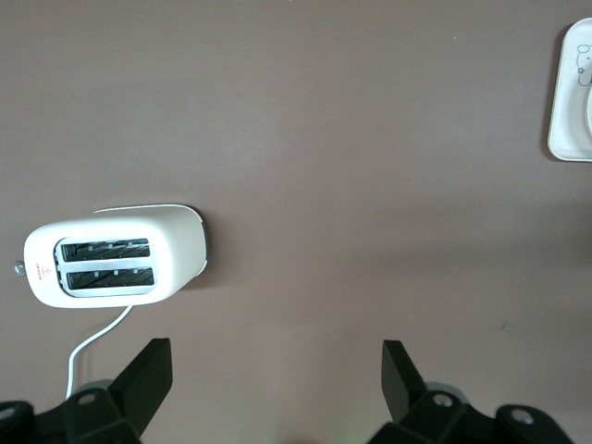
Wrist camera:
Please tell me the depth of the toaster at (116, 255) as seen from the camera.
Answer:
About 0.527 meters from the camera.
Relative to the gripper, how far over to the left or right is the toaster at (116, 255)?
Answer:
0.261 meters left, roughly.
